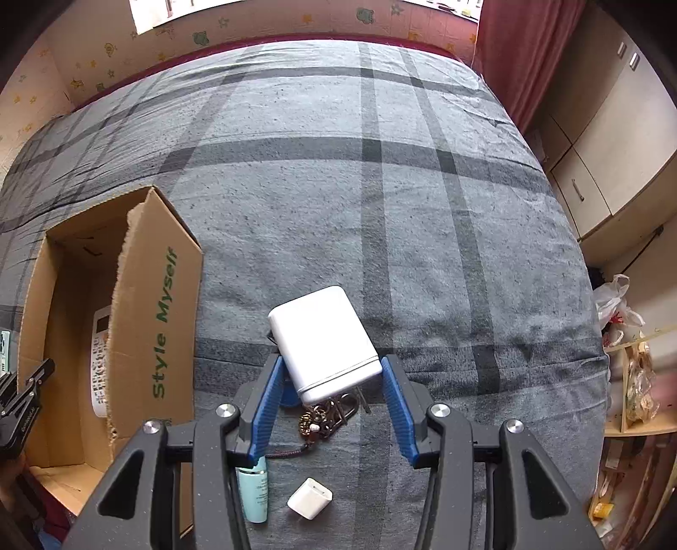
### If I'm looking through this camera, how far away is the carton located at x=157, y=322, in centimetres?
~17.0 centimetres

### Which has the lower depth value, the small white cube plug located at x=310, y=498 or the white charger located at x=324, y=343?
the white charger

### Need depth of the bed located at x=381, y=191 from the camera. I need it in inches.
~11.9 inches

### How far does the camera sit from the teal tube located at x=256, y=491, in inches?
~6.7 inches

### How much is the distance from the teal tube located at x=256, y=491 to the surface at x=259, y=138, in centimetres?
~44.4 centimetres

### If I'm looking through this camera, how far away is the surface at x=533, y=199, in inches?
~12.1 inches

